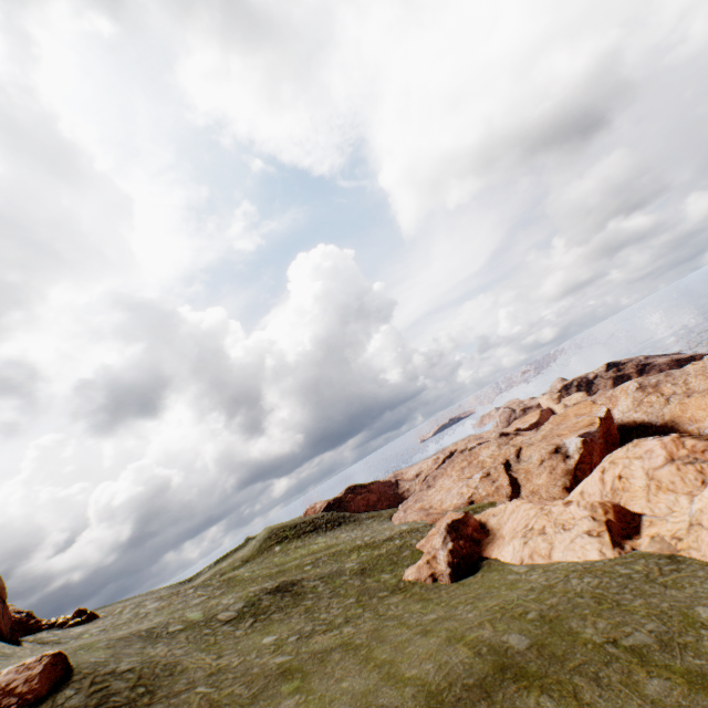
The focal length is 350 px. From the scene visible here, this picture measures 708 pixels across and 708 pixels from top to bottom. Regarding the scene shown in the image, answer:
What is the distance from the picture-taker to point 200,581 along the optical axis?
56.8m

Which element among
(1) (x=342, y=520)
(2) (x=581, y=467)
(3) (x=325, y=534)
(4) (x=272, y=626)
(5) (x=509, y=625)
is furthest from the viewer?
(1) (x=342, y=520)

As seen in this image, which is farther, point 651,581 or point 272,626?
point 272,626

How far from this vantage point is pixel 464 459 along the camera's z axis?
2958 inches

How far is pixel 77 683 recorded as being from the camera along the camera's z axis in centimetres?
1692

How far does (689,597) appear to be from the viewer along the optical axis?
14656 millimetres

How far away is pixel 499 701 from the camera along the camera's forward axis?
448 inches

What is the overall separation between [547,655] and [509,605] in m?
4.67

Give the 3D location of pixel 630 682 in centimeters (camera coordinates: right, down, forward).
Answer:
(858, 1019, 1100)

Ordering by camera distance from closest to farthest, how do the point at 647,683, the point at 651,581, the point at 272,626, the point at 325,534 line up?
1. the point at 647,683
2. the point at 651,581
3. the point at 272,626
4. the point at 325,534

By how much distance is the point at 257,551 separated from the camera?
5825 cm

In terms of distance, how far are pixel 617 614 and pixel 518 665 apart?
205 inches

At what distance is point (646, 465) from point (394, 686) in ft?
86.1

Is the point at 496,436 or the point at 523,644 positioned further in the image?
the point at 496,436

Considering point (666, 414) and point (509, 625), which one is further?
point (666, 414)

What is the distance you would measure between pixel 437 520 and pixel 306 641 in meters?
27.8

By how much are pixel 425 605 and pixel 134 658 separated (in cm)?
1658

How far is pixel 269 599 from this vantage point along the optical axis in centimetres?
2750

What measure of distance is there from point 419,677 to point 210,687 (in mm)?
10383

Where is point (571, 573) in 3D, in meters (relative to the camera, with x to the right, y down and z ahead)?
(12.19, 12.31, 19.84)

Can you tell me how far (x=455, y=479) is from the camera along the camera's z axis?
6072cm

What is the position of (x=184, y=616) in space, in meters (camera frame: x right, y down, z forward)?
(-12.36, 19.12, 25.77)

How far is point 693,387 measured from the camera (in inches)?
2325
